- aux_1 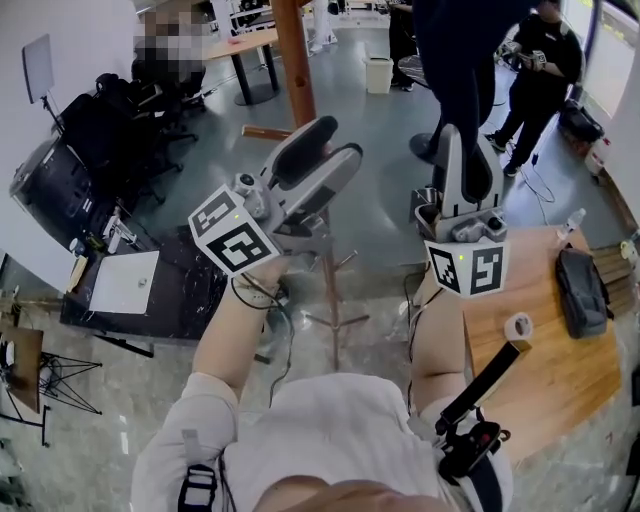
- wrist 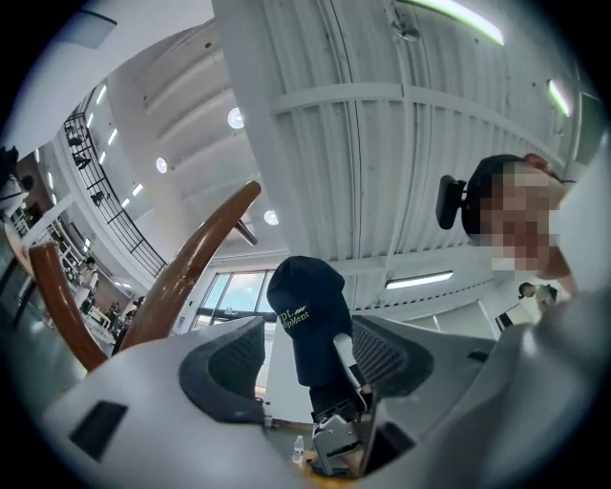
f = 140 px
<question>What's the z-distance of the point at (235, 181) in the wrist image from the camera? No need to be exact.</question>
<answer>~4.4 m</answer>
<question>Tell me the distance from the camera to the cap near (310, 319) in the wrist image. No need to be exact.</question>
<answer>~0.2 m</answer>
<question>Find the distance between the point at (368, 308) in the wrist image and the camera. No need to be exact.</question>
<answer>~3.4 m</answer>
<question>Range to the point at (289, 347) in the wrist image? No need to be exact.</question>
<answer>~3.1 m</answer>
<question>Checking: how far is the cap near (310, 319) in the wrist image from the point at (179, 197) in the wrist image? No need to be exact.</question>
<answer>~7.4 m</answer>
